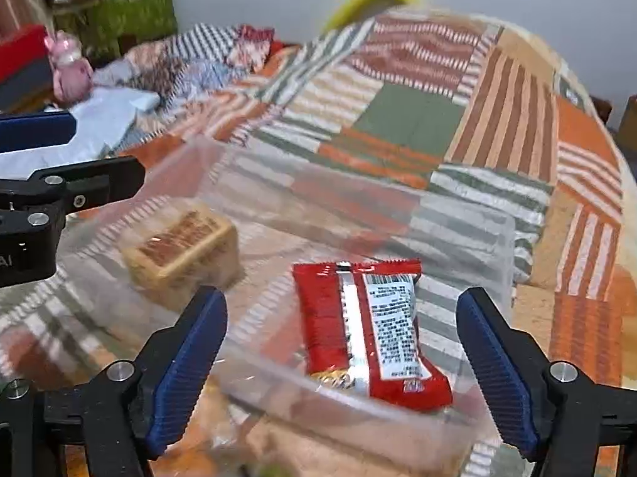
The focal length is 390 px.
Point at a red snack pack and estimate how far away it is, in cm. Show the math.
Position in the image: (358, 309)
Edges: (305, 345), (417, 330)
Size in pixels = √((417 - 305)² + (345 - 330)²) = 113 px
Actual size ≈ 6.7 cm
Depth = focal length · actual size / size in pixels = 390 · 6.7 / 113 = 23.1 cm
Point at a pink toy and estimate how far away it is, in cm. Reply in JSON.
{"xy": [73, 71], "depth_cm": 84.3}
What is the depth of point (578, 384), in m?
0.064
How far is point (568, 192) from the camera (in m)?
0.355
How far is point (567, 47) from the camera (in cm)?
124.1
